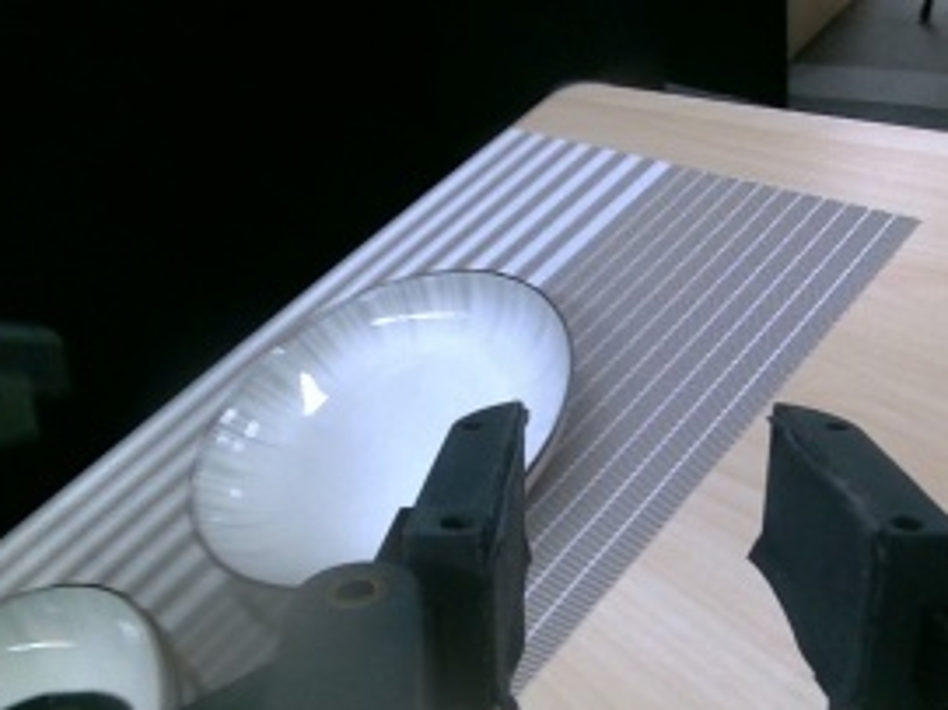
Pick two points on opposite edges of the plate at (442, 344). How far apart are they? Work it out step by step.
Real size ≈ 18.0 cm
Edges: (193, 512), (565, 326)
Size in pixels = √((565 - 193)² + (512 - 326)²) = 416 px
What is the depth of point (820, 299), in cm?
33.8
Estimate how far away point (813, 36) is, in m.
1.824
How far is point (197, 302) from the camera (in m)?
1.010
